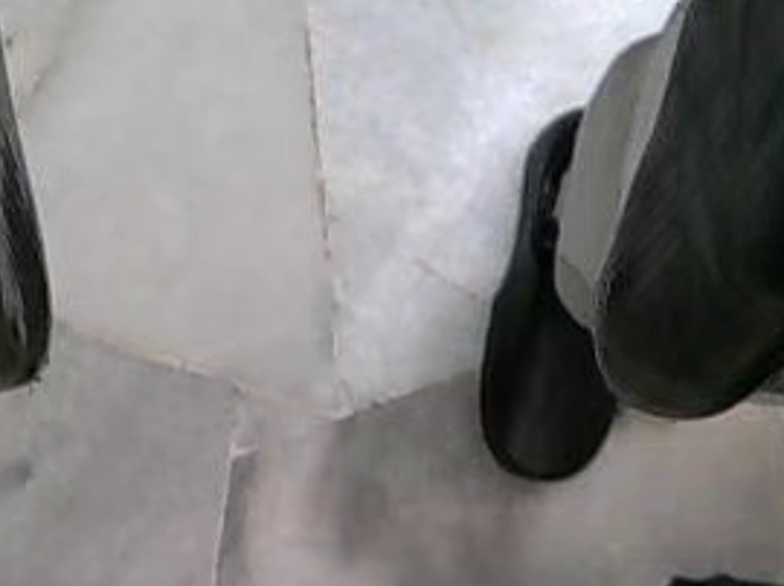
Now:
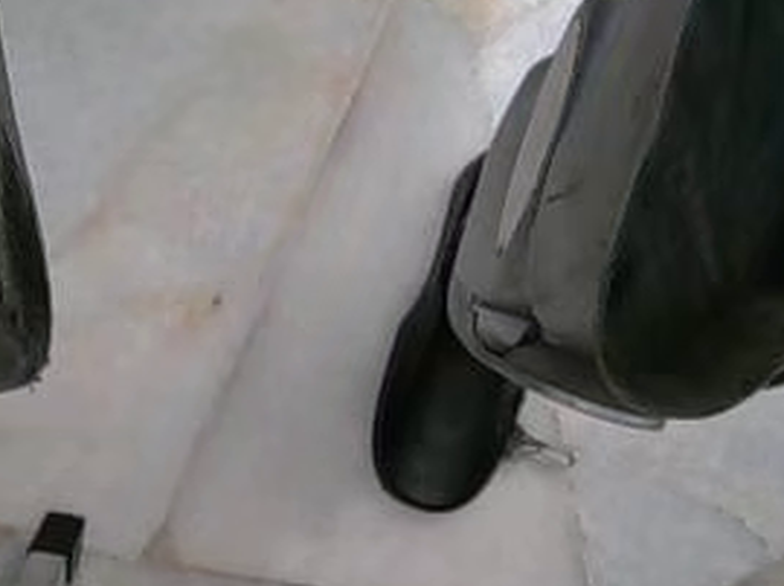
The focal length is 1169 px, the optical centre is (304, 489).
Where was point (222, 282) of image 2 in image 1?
[15, 26]
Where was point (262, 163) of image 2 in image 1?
out of view
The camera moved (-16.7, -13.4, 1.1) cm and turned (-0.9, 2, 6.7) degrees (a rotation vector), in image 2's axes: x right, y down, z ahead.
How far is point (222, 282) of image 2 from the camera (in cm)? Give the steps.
In image 1: (15, 26)
Lens distortion: small
With the camera's turn undone = (15, 26) rotated by (0.9, -2, -6.7) degrees = (-85, 40)
Shift in x = -85 - 222 = -307 px
Pixels from centre = -85 - 304 = -389 px
Depth = (focal length * move right - pixels from centre * move ahead) / shift = (1169 * (-16.7) - (-389) * 1.1) / (-307) = (-19522.3 - (-427.9)) / (-307) = -19094.4 / (-307) = 62.2 cm
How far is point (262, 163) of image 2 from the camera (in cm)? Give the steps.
In image 1: out of view, so can't triangulate
Depth by eye ≈ 61.6 cm
